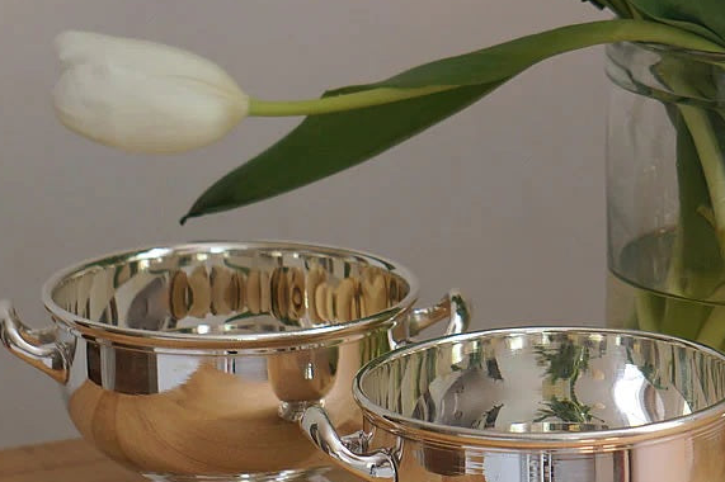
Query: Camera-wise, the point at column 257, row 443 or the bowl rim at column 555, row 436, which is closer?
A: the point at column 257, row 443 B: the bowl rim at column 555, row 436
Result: B
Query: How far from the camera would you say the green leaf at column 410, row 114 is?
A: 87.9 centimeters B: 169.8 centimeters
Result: A
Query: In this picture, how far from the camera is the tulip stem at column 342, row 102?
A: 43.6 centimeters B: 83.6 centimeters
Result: B
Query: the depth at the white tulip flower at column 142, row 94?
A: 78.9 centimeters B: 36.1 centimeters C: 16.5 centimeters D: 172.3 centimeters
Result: A
